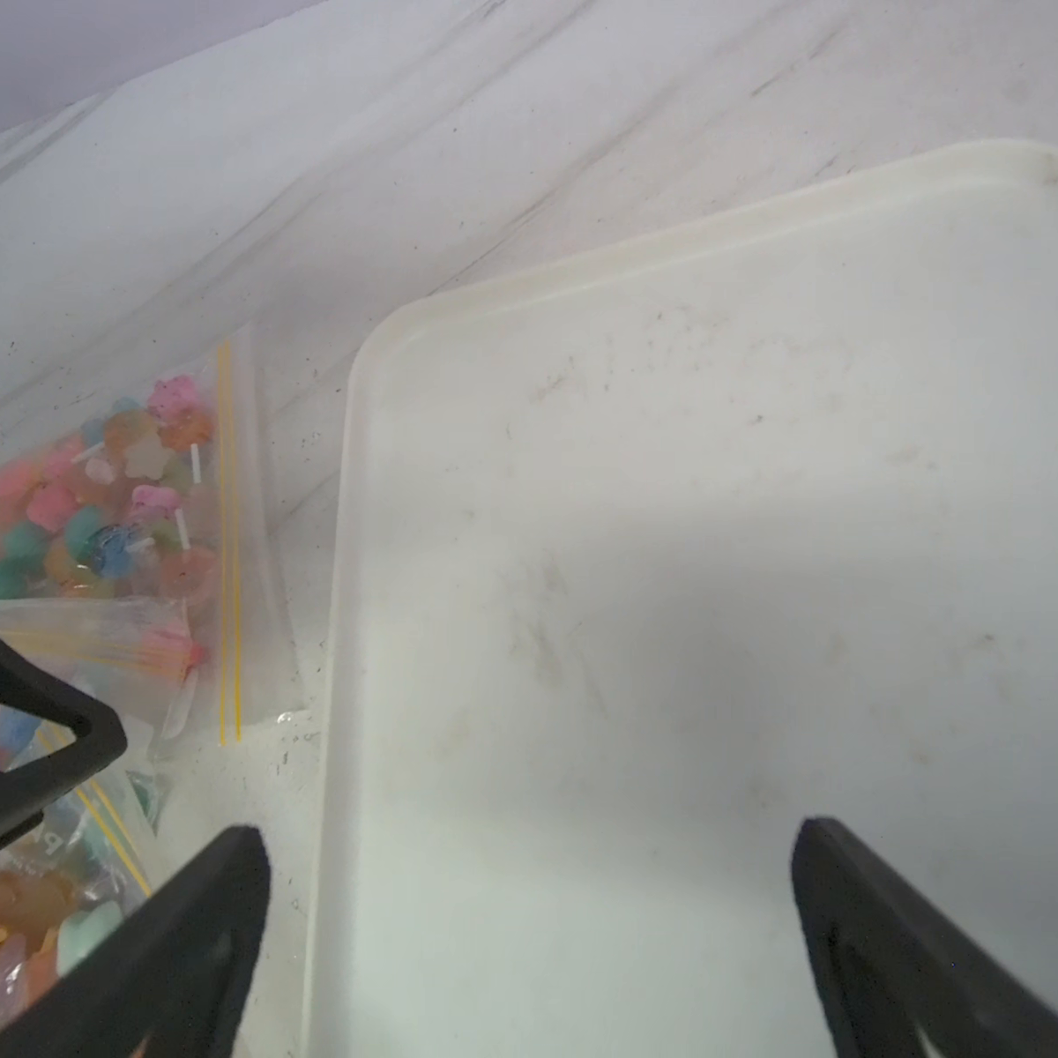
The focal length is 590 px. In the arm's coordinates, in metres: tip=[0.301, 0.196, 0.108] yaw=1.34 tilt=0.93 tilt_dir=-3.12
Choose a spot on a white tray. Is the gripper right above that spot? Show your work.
White tray: pixel (695, 549)
Spot straight below the gripper: (621, 834)
Gap right in the picture ≈ 0.029 m
Gap up in the picture ≈ 0.079 m
Picture right, in the arm's axes = (cos(yaw), sin(yaw)) = (cos(1.34), sin(1.34)) = (0.229, 0.973)
Picture up, in the arm's axes = (-sin(yaw), cos(yaw)) = (-0.973, 0.229)
Move = gap right * picture right + gap up * picture up = 0.029 * (0.229, 0.973) + 0.079 * (-0.973, 0.229) = (-0.070, 0.046) m
Target = tip + move = (0.301, 0.196) + (-0.070, 0.046) = (0.231, 0.242) m
Distance to move = sqrt((-0.070)^2 + 0.046^2) = 0.084 m
Lined up (within 0.02 m)? 0.084 >= 0.02, so no
